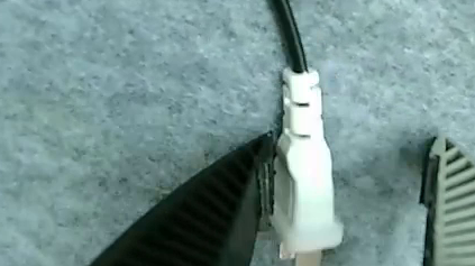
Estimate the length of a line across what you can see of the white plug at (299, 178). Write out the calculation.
Real span ≈ 1.5 cm
Edges: (274, 182), (331, 173)
Apparent span = √((331 − 274)² + (182 − 173)²) = 58 px
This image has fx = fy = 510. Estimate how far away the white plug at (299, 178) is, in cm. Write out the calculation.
Depth = focal length × real span / apparent span = 510 × 1.5 / 58 = 13.2 cm
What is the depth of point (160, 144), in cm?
12.9
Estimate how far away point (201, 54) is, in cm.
11.8
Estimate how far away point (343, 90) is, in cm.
12.1
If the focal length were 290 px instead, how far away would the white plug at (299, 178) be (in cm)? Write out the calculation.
Depth = focal length × real span / apparent span = 290 × 1.5 / 58 = 7.5 cm
